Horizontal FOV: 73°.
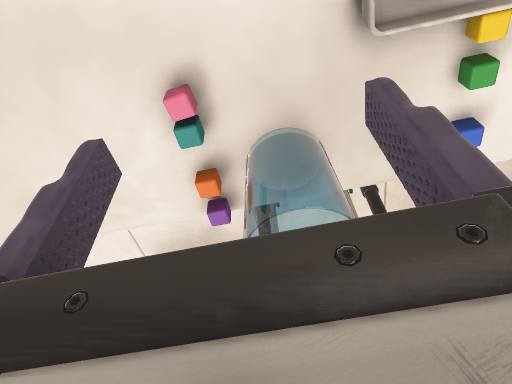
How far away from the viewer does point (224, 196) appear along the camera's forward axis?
1.236ft

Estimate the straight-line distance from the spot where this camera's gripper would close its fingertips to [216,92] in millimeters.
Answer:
166

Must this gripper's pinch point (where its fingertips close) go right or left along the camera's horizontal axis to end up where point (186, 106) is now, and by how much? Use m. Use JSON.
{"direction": "left", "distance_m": 0.048}

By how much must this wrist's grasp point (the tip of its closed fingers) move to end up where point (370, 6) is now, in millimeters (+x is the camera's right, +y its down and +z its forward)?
(89, -103, 93)

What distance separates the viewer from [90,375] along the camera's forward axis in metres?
0.052

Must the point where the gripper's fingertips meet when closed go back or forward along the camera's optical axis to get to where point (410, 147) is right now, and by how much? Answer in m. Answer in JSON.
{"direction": "back", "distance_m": 0.046}

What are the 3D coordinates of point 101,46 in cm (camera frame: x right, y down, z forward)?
(-12.2, -11.5, 27.5)

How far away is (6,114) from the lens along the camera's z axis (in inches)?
12.09

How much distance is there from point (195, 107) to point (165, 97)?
26 millimetres

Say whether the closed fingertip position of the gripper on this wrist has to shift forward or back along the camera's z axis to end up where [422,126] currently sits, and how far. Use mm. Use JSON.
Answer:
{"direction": "back", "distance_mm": 44}

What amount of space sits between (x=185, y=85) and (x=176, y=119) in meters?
0.029

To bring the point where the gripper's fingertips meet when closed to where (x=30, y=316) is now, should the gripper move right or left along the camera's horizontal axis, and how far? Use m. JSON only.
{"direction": "left", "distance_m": 0.032}

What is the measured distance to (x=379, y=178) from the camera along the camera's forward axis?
0.370m

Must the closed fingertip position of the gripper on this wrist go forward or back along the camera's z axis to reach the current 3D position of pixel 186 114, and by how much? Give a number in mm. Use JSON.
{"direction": "forward", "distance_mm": 141}

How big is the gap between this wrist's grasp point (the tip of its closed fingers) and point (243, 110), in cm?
17.1

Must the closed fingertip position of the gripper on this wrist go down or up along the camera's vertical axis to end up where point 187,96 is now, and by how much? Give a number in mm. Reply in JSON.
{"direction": "up", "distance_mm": 51}

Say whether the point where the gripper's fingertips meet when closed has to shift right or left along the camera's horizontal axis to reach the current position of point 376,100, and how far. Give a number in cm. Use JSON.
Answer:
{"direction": "right", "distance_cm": 5.4}

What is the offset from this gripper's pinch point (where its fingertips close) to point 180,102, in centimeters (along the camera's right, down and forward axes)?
(-5.2, -4.6, 13.4)

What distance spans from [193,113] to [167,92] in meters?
0.028

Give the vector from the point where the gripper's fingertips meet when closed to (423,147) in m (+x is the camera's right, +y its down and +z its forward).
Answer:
(0.057, 0.014, -0.051)
